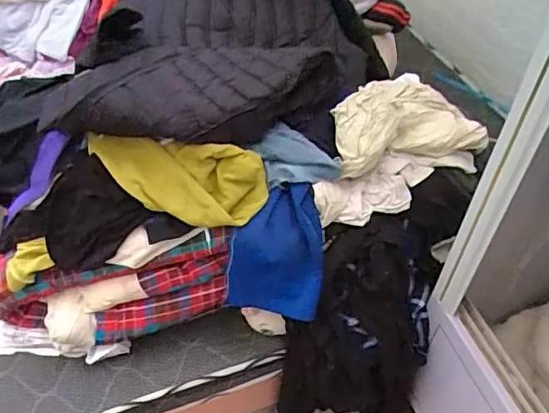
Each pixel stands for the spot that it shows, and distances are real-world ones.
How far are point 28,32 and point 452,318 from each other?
57.83 inches

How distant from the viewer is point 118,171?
3.142 ft

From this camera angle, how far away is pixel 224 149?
940 mm

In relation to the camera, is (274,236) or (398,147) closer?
(274,236)

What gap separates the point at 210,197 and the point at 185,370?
0.373 metres

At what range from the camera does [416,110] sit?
1.146 meters

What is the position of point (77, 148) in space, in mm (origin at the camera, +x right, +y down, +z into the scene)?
(-368, -108, 1004)

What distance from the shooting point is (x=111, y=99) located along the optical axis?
0.874 metres

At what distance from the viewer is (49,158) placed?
40.29 inches

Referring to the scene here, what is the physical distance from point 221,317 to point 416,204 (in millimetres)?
467

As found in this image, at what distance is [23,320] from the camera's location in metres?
1.096

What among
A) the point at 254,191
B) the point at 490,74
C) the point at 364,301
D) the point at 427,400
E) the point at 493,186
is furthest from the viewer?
the point at 490,74

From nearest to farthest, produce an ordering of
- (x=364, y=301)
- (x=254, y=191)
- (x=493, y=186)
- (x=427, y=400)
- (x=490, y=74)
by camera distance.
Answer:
(x=493, y=186)
(x=254, y=191)
(x=364, y=301)
(x=427, y=400)
(x=490, y=74)

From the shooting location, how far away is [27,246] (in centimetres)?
101.0

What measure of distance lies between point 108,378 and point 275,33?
2.597 ft

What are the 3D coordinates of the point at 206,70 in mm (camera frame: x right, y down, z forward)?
(-124, -249, 982)

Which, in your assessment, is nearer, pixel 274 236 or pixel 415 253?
pixel 274 236

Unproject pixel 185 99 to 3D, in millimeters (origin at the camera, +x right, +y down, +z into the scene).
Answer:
(-154, -184, 923)

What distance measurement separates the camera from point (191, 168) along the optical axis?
0.965 meters

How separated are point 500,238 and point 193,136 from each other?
0.535 metres

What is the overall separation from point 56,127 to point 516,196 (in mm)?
786

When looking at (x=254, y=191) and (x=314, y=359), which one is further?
(x=314, y=359)

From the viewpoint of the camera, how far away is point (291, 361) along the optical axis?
1.118 metres
